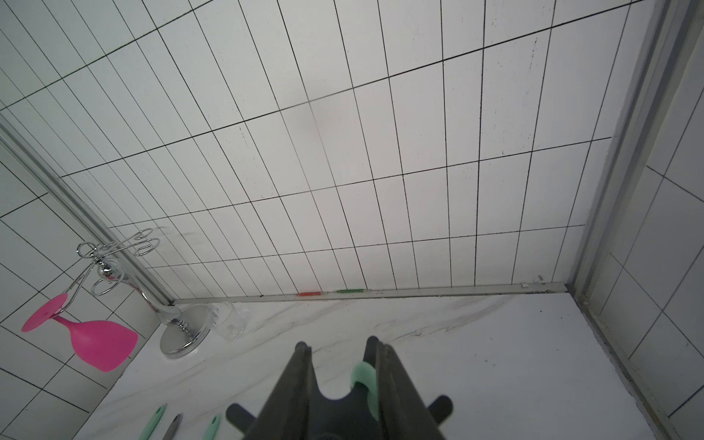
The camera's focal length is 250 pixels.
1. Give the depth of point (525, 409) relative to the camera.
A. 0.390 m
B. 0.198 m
A
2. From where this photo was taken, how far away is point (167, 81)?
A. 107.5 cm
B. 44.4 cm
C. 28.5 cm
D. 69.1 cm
B
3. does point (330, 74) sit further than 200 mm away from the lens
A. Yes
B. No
A
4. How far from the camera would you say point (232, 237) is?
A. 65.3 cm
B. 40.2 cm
A
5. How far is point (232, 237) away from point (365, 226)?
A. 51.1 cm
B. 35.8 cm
B
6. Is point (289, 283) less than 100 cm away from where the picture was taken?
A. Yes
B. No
A
